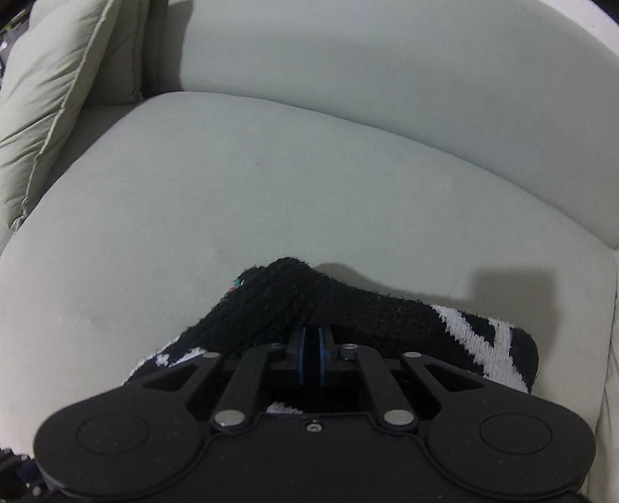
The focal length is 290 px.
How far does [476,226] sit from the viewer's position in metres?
0.265

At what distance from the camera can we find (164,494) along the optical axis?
33mm

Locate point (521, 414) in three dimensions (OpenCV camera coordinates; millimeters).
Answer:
(48, 35, 50)

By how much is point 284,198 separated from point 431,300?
160 millimetres

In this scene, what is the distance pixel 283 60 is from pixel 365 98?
0.139 m

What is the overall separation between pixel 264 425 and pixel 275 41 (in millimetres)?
463

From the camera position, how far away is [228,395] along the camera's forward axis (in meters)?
0.065

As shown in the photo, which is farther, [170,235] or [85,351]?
[170,235]

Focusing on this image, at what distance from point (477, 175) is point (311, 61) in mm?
272

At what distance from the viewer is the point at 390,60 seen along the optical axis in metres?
0.294

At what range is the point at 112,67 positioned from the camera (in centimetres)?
34.9

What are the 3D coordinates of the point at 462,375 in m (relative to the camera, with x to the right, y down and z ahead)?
(0.042, 0.032, 0.074)

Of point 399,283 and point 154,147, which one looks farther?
point 154,147

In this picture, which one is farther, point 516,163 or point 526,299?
point 516,163

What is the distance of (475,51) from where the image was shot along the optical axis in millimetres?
239

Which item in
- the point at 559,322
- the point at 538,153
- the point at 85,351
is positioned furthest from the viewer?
the point at 538,153

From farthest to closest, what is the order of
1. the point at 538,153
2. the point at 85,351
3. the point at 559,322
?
the point at 538,153
the point at 559,322
the point at 85,351

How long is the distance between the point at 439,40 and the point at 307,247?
0.304 m

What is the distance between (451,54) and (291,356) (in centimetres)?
37.1

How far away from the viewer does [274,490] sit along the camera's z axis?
3.8 centimetres

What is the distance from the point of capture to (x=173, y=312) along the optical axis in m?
0.207

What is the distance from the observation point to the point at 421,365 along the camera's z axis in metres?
0.082

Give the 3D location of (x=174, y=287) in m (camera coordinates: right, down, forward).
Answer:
(-0.119, 0.017, 0.219)
